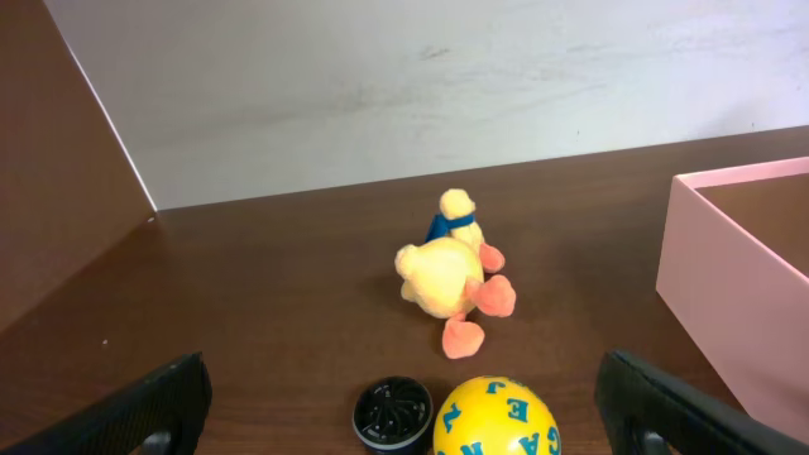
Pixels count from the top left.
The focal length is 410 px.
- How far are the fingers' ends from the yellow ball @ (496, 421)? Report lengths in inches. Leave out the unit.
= 5.4
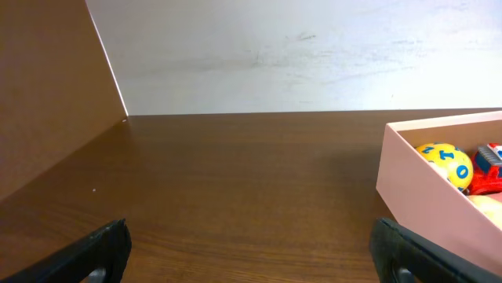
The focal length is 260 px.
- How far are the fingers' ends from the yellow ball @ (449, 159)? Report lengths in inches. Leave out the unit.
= 11.1
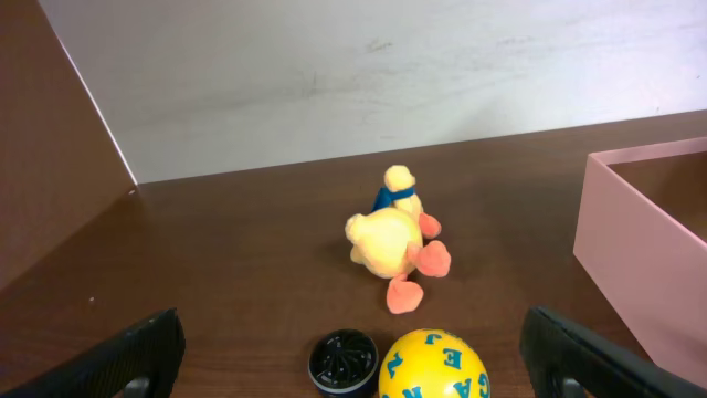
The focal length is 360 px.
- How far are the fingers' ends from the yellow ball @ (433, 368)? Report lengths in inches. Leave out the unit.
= 5.4
